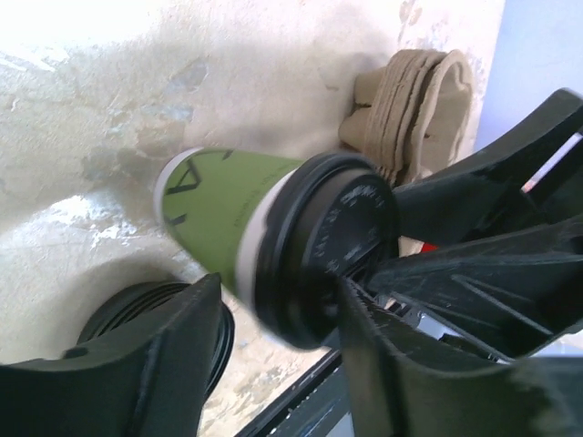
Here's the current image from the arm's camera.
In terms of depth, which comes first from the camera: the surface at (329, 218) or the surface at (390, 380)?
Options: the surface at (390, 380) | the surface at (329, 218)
the surface at (390, 380)
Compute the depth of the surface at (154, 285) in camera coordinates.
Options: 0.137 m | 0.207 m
0.207 m
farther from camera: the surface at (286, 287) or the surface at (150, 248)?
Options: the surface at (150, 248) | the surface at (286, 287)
the surface at (150, 248)
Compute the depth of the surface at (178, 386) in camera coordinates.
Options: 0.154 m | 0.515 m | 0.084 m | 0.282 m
0.084 m
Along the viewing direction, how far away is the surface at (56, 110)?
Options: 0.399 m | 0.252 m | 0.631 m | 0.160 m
0.160 m
